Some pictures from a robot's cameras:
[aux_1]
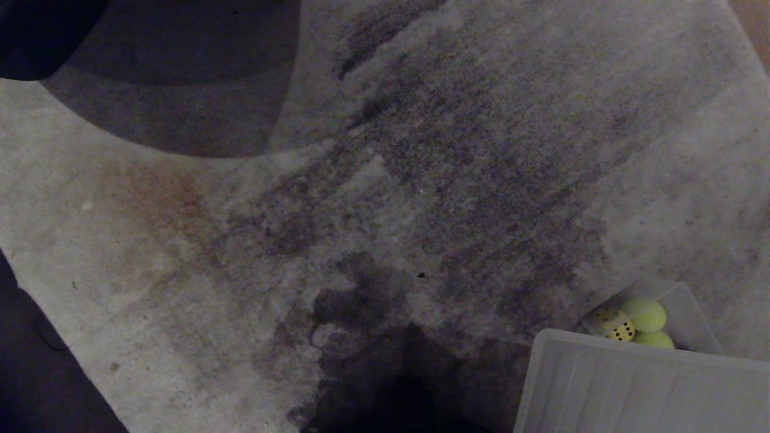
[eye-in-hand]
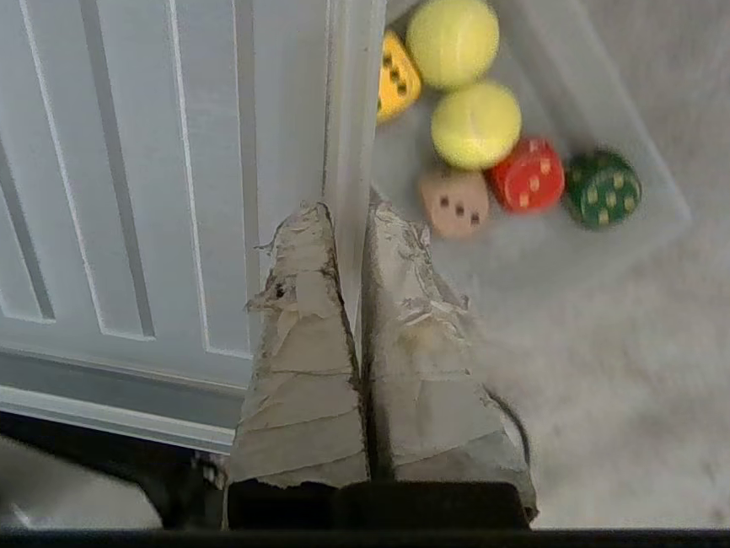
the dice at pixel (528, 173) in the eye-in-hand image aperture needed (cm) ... 5.5
